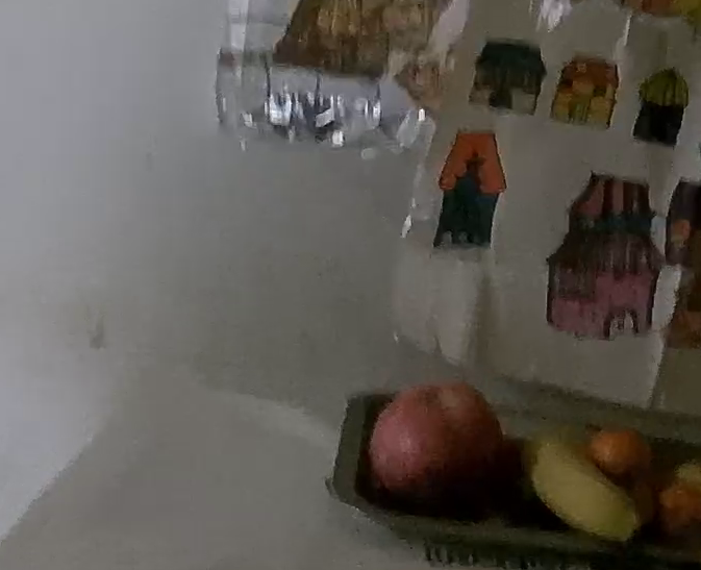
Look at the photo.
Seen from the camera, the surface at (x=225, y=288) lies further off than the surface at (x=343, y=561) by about twenty-one centimetres.
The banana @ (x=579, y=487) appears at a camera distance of thirty-five centimetres.
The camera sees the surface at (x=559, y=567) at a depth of thirty-three centimetres.
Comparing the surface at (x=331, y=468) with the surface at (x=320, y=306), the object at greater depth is the surface at (x=320, y=306).
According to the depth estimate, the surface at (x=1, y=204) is fifty-three centimetres from the camera.
